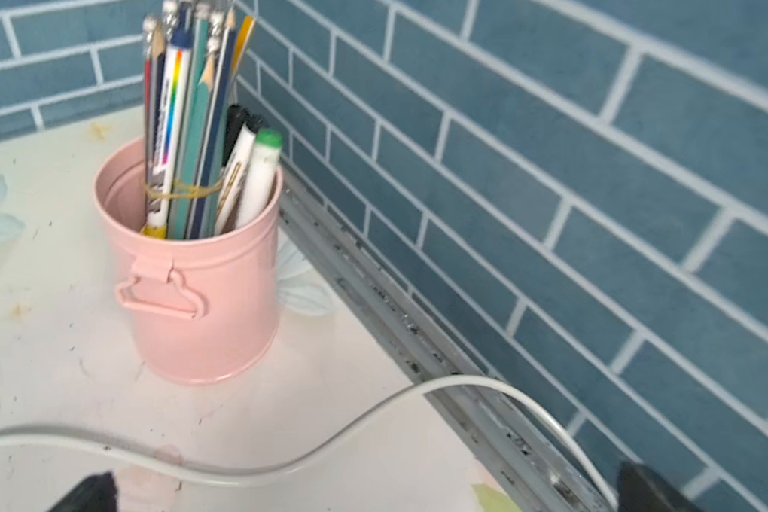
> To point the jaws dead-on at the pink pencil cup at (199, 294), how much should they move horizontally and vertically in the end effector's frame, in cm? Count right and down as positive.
[-8.0, 6.9]
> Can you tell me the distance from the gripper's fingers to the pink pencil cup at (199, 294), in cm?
18.3
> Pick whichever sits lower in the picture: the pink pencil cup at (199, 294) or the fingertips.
the fingertips
